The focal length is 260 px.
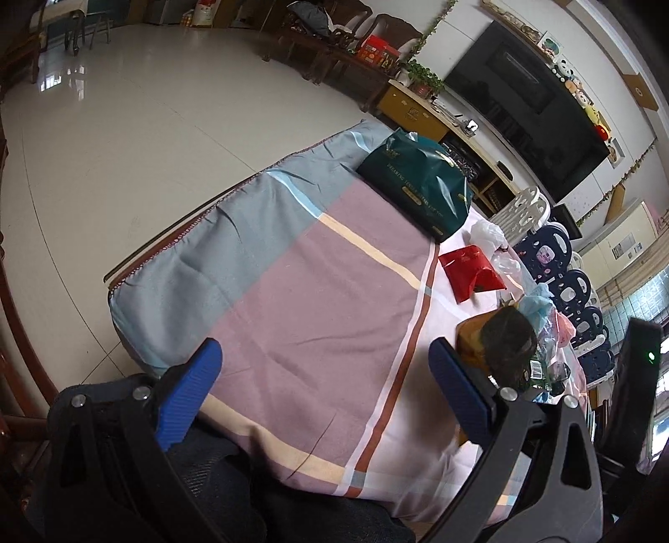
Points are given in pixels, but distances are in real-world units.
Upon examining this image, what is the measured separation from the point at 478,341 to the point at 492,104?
258.1cm

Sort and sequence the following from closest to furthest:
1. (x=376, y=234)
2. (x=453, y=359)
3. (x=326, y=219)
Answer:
(x=453, y=359), (x=326, y=219), (x=376, y=234)

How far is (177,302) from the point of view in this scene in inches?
5.63

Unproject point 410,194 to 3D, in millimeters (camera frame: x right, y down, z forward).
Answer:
(112, -96, 312)

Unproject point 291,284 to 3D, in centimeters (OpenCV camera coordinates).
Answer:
(-2.5, 1.3, 19.8)

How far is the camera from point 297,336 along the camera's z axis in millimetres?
178

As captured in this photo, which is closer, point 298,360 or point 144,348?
point 144,348

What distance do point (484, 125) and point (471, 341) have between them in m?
2.583

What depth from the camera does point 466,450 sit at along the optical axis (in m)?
0.181

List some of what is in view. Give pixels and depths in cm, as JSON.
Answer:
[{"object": "striped tablecloth", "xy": [318, 293], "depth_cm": 20.6}]

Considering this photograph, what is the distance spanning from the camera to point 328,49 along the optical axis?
1.657 meters

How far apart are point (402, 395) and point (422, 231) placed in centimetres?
22.3

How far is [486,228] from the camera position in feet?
1.172

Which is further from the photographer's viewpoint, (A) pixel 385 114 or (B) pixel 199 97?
(A) pixel 385 114

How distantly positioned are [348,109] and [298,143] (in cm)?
97.2

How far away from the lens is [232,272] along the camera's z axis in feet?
0.564

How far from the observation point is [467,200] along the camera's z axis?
0.303 m

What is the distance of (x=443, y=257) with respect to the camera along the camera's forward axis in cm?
32.1
